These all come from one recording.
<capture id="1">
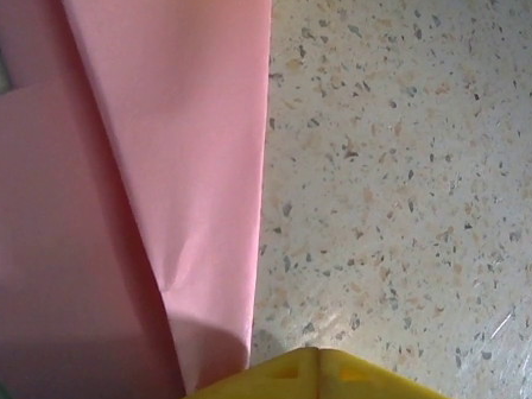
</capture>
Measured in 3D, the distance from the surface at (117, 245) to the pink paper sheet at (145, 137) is 0.021 meters.
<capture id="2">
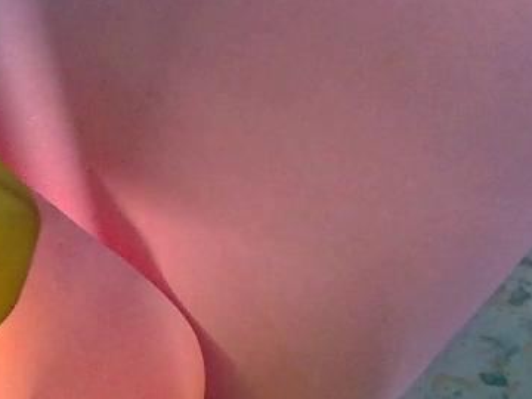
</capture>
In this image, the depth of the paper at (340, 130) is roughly 0.078 meters.
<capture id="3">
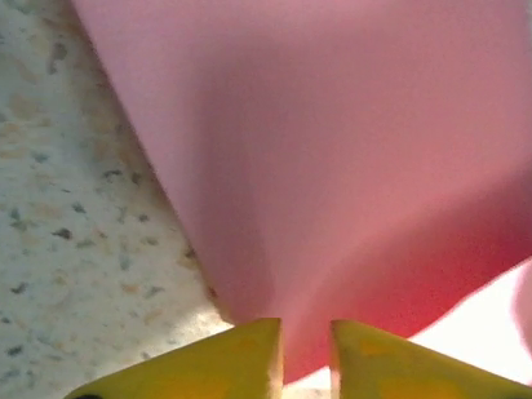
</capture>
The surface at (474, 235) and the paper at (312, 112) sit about 0.061 meters from each other.
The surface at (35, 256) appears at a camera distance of 0.087 meters.
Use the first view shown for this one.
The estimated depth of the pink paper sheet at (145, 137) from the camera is 0.089 meters.
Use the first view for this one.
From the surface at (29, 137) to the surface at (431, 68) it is 0.102 meters.
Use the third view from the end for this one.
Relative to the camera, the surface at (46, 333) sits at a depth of 0.077 meters.
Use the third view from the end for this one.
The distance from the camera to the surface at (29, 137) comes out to 0.080 meters.
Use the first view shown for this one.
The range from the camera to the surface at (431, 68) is 0.128 meters.
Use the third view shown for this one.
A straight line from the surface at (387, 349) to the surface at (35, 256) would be 0.059 meters long.
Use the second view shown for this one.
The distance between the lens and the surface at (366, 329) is 0.081 meters.
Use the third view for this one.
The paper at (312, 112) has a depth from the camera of 0.097 meters.
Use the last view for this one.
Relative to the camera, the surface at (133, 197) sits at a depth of 0.092 meters.
